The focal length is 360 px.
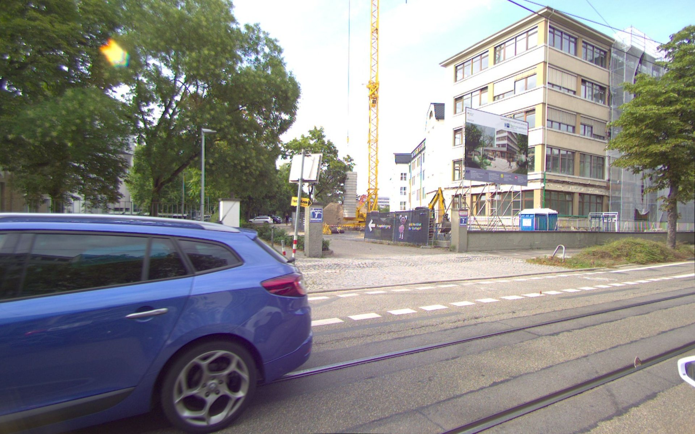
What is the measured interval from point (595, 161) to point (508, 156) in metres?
28.1

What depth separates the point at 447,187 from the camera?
1780 inches

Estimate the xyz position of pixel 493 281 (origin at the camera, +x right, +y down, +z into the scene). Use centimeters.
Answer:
(363, 151, 899)

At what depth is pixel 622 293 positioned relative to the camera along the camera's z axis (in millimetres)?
7561

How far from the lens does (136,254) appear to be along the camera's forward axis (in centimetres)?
267

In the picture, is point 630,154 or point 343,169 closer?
point 630,154

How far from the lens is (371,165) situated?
41.6 meters

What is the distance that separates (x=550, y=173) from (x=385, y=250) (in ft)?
91.1

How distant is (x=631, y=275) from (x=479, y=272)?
14.5 ft

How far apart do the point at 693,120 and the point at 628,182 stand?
2699cm

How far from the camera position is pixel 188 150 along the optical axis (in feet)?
55.0

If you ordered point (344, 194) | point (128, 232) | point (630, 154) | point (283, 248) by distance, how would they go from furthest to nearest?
point (344, 194) > point (630, 154) > point (283, 248) > point (128, 232)

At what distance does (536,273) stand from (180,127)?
14.8m

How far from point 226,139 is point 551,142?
31974mm

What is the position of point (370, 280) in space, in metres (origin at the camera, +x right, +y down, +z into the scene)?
(0.52, 1.47, 8.90)

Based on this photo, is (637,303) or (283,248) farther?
(637,303)

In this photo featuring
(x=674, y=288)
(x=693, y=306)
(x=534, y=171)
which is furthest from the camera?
(x=534, y=171)

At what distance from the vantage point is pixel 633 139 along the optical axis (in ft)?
59.3

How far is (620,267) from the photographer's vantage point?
501 inches

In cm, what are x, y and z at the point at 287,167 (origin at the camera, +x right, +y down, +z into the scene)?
(-157, -125, 894)

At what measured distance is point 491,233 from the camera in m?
18.0

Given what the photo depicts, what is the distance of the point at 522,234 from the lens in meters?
19.2
